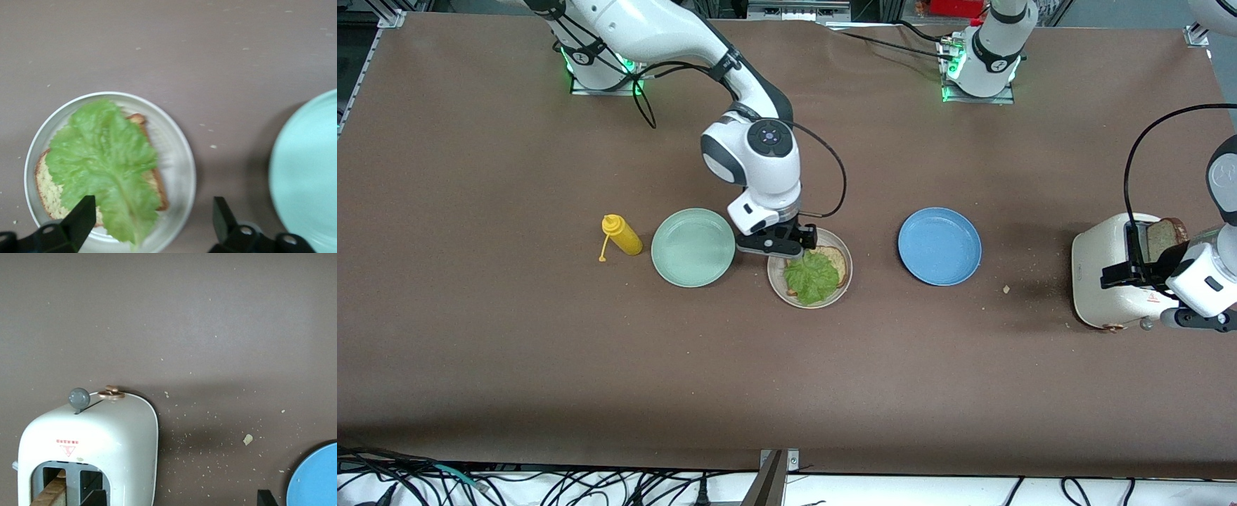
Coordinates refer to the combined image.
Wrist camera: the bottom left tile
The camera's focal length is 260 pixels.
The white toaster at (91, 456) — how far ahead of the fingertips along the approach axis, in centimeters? 10.7 centimeters
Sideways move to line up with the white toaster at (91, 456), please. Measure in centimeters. 10.5 centimeters left
